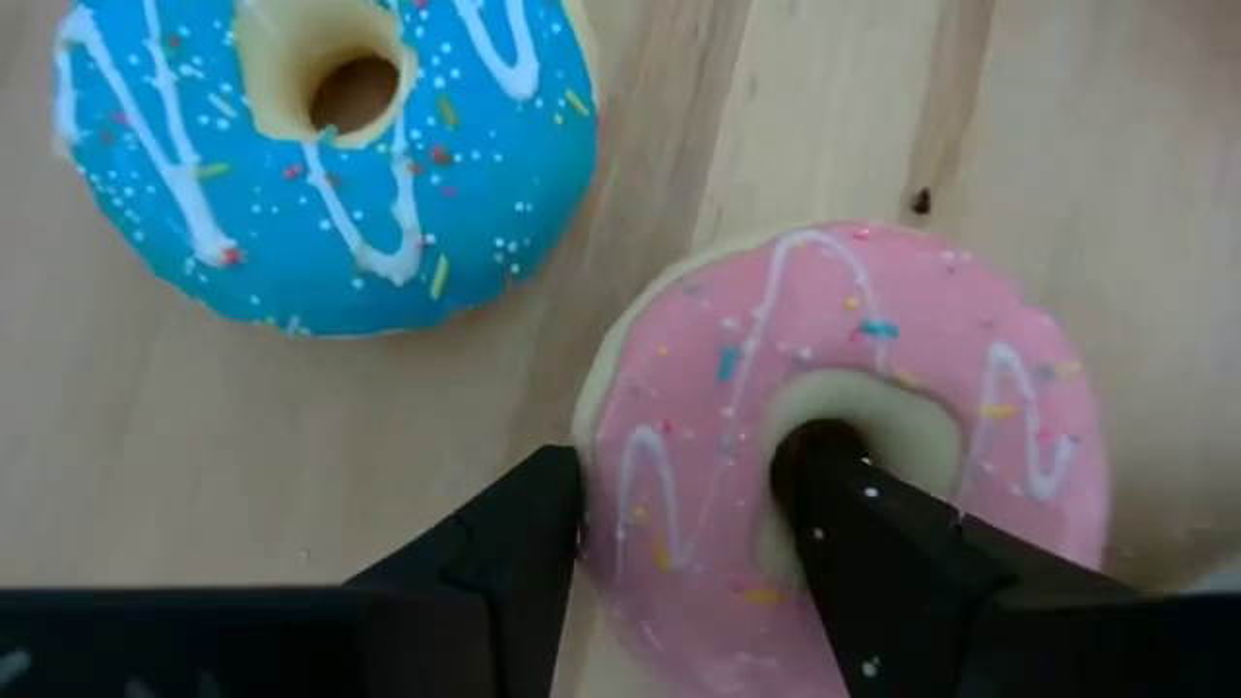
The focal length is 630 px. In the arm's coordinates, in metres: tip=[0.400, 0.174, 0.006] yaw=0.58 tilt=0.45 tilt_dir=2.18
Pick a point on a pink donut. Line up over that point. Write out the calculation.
Pink donut: pixel (852, 427)
Going straight down, the gripper lands at: (685, 458)
Error right in the image ≈ 0.025 m
Error up in the image ≈ 0.005 m
Image right, in the arm's axes = (cos(yaw), sin(yaw)) = (cos(0.58), sin(0.58)) = (0.836, 0.548)
Image up, in the arm's axes = (-sin(yaw), cos(yaw)) = (-0.548, 0.836)
Move = error right · image right + error up · image up = 0.025 · (0.836, 0.548) + 0.005 · (-0.548, 0.836) = (0.018, 0.018) m
Goal = tip + move = (0.400, 0.174) + (0.018, 0.018) = (0.418, 0.192) m
Distance to move = √(0.018² + 0.018²) = 0.025 m
Lined up to begin with (within 0.02 m)? 0.025 ≥ 0.02, so no
